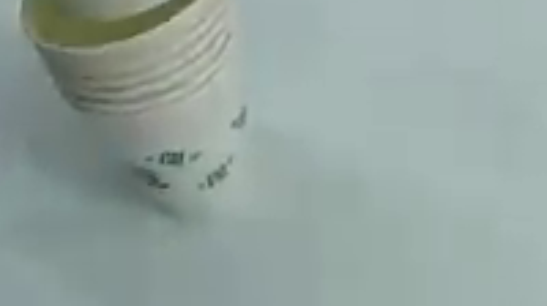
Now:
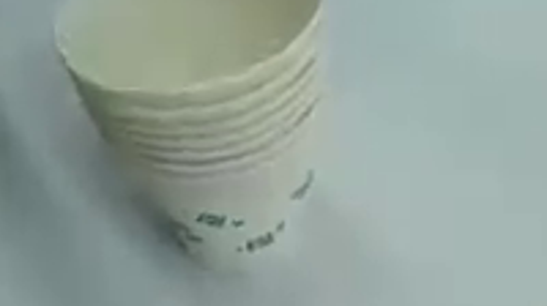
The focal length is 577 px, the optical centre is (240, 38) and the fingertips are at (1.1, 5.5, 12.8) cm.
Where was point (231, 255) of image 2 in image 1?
[193, 192]
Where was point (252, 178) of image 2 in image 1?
[197, 104]
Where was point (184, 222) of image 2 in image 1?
[146, 167]
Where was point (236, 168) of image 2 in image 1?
[181, 95]
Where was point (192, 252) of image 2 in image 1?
[157, 198]
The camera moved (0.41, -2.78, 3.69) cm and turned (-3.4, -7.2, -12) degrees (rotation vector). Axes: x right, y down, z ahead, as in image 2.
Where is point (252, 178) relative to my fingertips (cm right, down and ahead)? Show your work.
Same point in image 1: (197, 104)
Lens distortion: small
With the camera's turn undone = (197, 104) rotated by (3.4, 7.2, 12) degrees = (260, 67)
Shift in y = 67 − 178 = -111 px
Pixels from centre = 67 − 38 = 29 px
Depth = (focal length × move down − pixels from centre × move ahead) ÷ shift = (577 × (-2.78) − 29 × 3.69) ÷ (-111) = (-1604.06 − 107.01) ÷ (-111) = -1711.07 ÷ (-111) = 15.4 cm
Right of the camera = (x − centre x) × depth ÷ focal length = (252 − 240) × 15.4 ÷ 577 = 0.3 cm
Down from the camera = (y − centre y) × depth ÷ focal length = (178 − 38) × 15.4 ÷ 577 = 3.7 cm
From the fingertips = (right, down, depth) − fingertips = (0.3, 3.7, 15.4) − (1.1, 5.5, 12.8) = (-0.8, -1.8, 2.6) cm
Between the fingers? no
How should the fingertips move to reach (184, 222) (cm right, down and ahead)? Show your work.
Same point in image 1: (146, 167)
Lens distortion: small
With the camera's turn undone = (146, 167) rotated by (3.4, 7.2, 12) degrees = (199, 116)
Shift in y = 116 − 222 = -106 px
Pixels from centre = 116 − 38 = 78 px
Depth = (focal length × move down − pixels from centre × move ahead) ÷ shift = (577 × (-2.78) − 78 × 3.69) ÷ (-106) = (-1604.06 − 287.82) ÷ (-106) = -1891.88 ÷ (-106) = 17.8 cm
Right of the camera ≈ -1.8 cm
Down from the camera ≈ 5.9 cm
From the fingertips = (right, down, depth) − fingertips = (-1.8, 5.9, 17.8) − (1.1, 5.5, 12.8) = (-2.9, 0.4, 5.0) cm
Between the fingers? no
